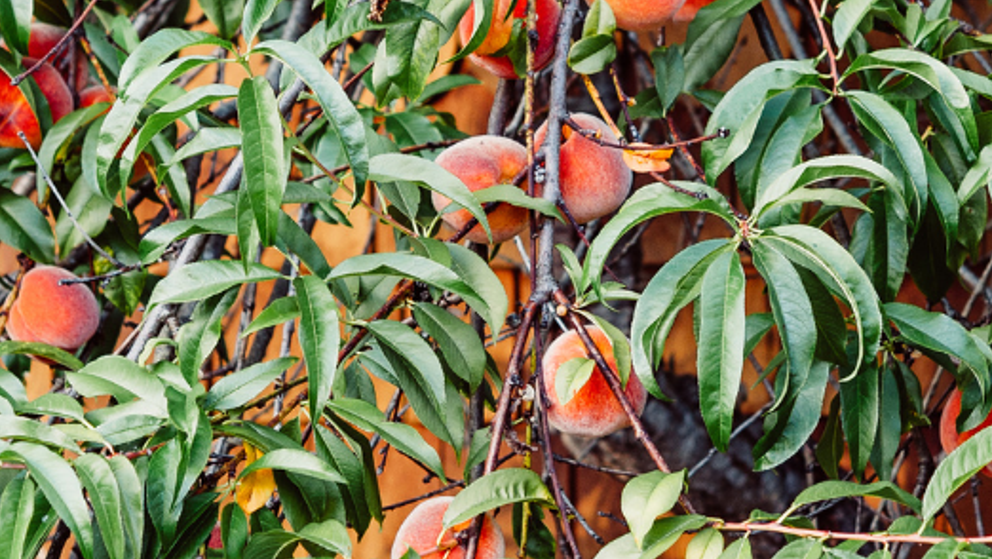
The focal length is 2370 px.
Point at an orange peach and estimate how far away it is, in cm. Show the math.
Location: (591, 390)
Edges: (553, 339), (616, 432)
Apparent span = √((616 − 553)² + (432 − 339)²) = 112 px
True span ≈ 6.5 cm
Depth = focal length × true span ÷ apparent span = 2370 × 6.5 ÷ 112 = 137.5 cm
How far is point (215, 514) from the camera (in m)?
1.301
